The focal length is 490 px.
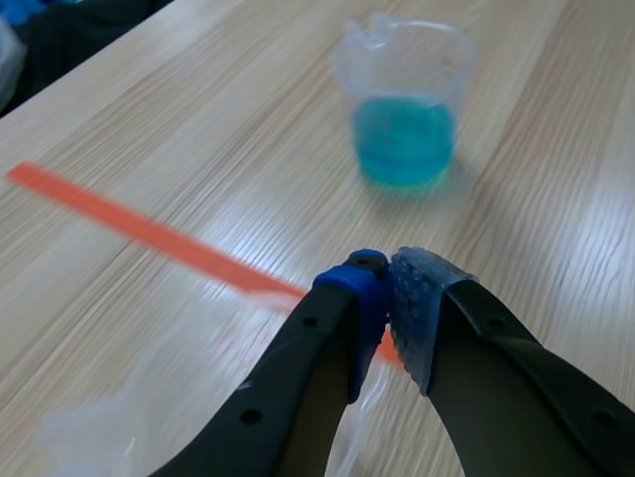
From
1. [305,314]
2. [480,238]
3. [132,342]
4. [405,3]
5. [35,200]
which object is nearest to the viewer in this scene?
[305,314]

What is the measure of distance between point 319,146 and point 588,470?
1.160 feet

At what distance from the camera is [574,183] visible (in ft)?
1.15

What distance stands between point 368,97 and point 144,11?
24.79 inches

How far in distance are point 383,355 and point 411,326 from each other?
17.0 cm

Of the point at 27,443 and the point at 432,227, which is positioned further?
the point at 432,227

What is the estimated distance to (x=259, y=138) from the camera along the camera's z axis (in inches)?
15.91

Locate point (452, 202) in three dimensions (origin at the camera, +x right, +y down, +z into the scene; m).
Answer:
(0.098, -0.026, 0.347)

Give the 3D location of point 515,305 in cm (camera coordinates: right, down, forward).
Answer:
(12.3, 4.1, 29.2)

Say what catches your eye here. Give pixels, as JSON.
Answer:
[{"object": "blue beaker", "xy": [405, 115]}]

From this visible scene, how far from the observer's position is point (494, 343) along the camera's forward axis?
0.08m

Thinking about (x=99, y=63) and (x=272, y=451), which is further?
(x=99, y=63)

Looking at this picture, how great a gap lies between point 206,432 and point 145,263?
28.7cm

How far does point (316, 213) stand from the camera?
350 mm

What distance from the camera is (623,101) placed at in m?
0.41

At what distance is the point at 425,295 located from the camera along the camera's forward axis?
10.6cm

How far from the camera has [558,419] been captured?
0.06m

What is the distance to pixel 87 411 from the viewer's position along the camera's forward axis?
10.74 inches
